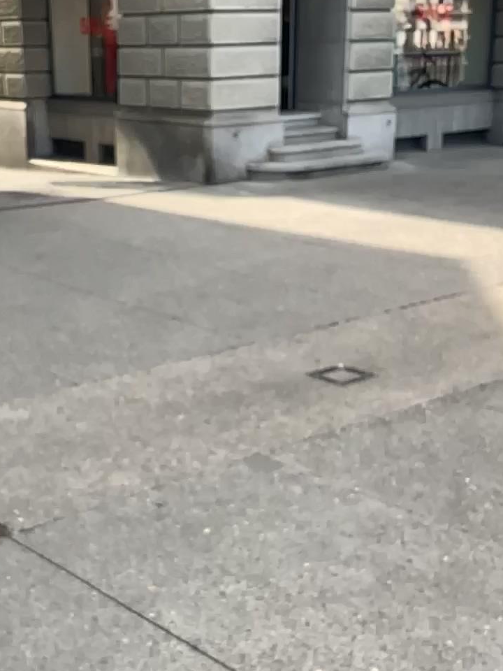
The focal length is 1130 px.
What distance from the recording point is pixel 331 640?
2.91m

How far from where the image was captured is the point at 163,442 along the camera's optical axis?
14.3 ft

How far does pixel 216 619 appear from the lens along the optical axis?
9.87 ft

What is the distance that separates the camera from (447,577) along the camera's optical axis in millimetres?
3272

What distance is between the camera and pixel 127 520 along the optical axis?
3.65 metres

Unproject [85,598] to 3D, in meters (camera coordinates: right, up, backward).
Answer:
(-0.46, -0.74, -3.11)

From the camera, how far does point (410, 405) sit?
4.78m

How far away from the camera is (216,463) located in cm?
415

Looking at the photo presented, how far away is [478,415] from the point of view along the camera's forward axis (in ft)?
15.3

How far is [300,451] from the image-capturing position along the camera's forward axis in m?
4.26
